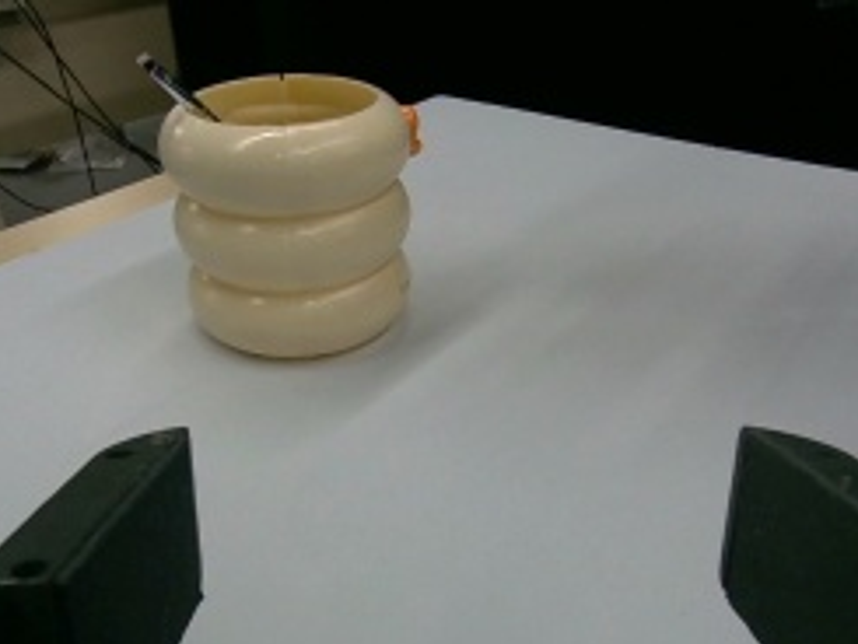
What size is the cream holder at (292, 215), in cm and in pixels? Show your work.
Physical size ≈ 9.7 cm
Edge pixels: (173, 215), (407, 215)
Size in pixels = 407 − 173 = 234 px
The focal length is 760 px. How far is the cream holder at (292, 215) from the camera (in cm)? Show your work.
Distance from the camera = focal length × physical size ÷ size in pixels = 760 × 9.7 ÷ 234 = 31.5 cm
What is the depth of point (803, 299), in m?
0.379
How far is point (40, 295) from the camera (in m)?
0.390
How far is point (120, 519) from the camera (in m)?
0.078
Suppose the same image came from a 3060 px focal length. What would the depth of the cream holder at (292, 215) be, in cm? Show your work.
Distance from the camera = focal length × physical size ÷ size in pixels = 3060 × 9.7 ÷ 234 = 126.8 cm
